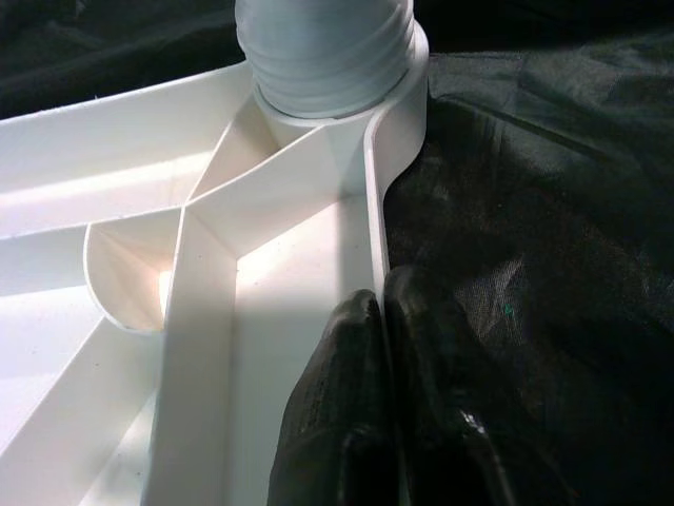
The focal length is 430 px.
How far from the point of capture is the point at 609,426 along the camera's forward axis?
0.351 feet

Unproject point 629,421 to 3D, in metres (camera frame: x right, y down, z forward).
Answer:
(0.072, 0.042, 0.107)

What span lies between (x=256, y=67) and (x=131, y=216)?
2.55 inches

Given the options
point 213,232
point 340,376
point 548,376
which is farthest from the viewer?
point 213,232

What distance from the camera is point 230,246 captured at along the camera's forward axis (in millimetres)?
159

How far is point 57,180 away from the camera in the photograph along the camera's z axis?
0.734 feet

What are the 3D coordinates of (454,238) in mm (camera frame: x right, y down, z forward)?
(39, -5, 146)

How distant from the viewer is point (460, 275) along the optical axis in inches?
5.44

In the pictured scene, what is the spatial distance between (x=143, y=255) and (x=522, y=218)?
0.14 m

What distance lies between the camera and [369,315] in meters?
0.08

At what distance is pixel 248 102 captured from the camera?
0.17 m

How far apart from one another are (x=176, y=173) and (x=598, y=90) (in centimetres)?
18.5

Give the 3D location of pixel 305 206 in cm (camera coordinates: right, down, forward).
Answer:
(-1.3, -1.7, 15.6)

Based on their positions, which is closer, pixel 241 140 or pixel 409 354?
pixel 409 354

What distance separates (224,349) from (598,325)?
113mm

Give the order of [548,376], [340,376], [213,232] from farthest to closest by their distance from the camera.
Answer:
[213,232]
[548,376]
[340,376]

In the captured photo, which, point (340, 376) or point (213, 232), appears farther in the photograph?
point (213, 232)

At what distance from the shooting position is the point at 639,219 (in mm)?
133

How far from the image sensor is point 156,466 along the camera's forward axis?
0.345 feet

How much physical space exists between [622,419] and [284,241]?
0.12 meters

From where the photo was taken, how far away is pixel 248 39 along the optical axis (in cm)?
12.3

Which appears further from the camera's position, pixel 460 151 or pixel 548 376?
pixel 460 151

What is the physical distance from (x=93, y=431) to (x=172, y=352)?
38 millimetres
